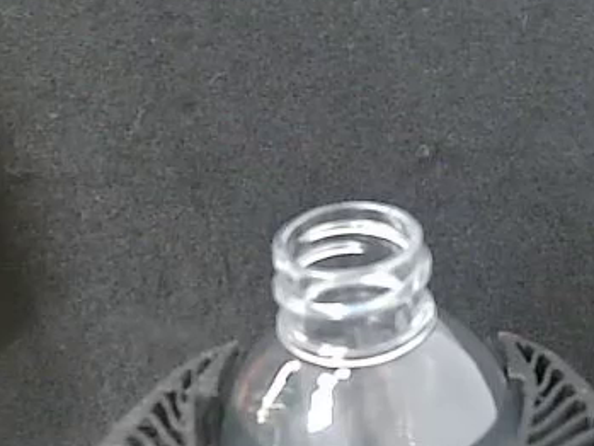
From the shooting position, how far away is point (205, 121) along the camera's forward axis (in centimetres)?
27.1

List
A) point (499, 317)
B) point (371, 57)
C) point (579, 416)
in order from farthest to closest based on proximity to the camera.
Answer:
point (371, 57)
point (499, 317)
point (579, 416)

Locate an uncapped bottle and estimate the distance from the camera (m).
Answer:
(358,375), 0.116 m

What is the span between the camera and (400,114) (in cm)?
26.2

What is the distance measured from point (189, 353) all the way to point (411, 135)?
0.101 meters

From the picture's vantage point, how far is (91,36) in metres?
0.292

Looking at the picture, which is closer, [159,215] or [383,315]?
[383,315]

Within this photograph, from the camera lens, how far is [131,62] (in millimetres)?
285

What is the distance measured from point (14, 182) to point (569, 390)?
210mm

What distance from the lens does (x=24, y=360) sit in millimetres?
243

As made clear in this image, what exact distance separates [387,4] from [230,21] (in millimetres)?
57

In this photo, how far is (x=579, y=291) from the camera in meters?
0.228

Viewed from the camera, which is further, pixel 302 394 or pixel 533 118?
pixel 533 118

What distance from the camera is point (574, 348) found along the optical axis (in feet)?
0.722

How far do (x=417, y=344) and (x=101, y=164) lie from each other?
177 mm

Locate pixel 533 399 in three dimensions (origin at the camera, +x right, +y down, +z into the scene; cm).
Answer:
(3.6, 2.7, 11.3)

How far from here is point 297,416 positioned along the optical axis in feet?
0.386

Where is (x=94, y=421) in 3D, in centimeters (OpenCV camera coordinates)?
(-5.9, 5.8, 23.2)
